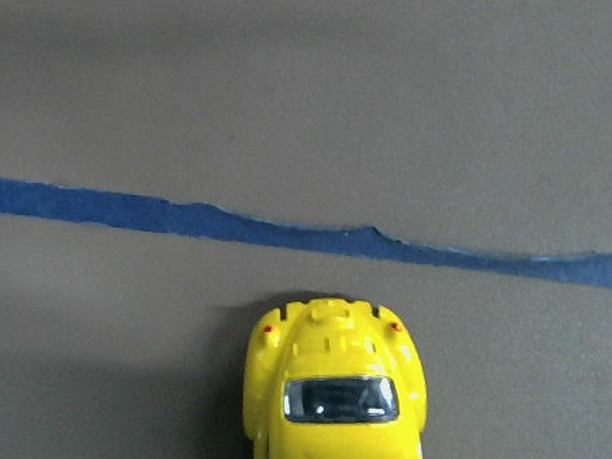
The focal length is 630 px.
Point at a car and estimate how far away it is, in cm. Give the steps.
Pixel: (335, 389)
Endpoints: (244, 427), (423, 427)
Apparent span = 423 - 244 = 179 px
Actual span ≈ 4.3 cm
Depth = focal length × actual span / apparent span = 630 × 4.3 / 179 = 15.1 cm
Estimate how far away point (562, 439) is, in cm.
17.7
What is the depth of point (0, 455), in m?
0.178
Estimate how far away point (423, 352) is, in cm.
17.8
